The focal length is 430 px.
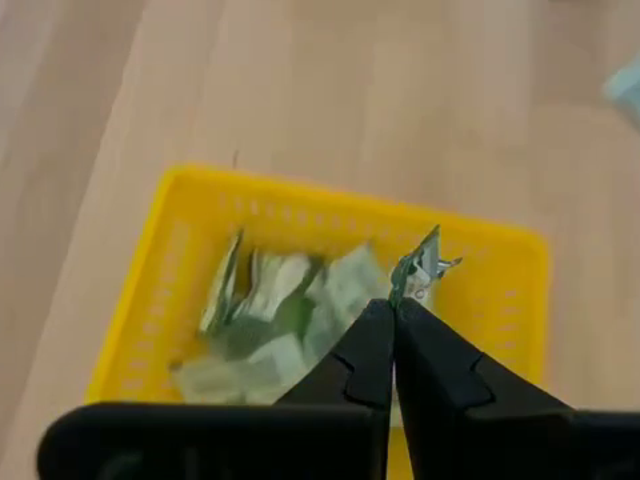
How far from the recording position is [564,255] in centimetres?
21.9

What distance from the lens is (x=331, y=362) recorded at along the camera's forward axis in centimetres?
7.1

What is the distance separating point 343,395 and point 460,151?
8.09 inches

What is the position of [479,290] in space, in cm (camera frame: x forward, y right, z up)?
(19.4, 7.3, -2.3)

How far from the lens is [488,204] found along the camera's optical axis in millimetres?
228

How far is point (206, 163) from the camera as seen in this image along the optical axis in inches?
9.21

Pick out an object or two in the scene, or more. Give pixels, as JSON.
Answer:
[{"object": "sachet", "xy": [422, 267]}]

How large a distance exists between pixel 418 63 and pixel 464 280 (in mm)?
136

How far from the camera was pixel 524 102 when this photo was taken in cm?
24.7

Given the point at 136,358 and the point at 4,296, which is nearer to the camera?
the point at 136,358

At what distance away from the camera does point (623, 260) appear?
0.219 metres

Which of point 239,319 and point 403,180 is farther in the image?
point 403,180

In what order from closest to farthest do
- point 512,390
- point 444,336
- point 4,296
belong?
point 512,390, point 444,336, point 4,296

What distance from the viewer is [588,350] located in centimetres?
20.5

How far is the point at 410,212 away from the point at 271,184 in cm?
5.5

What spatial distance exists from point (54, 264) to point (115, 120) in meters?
0.084

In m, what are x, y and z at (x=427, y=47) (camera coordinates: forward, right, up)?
(0.258, 0.065, 0.116)

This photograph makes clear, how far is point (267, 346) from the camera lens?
17.6cm
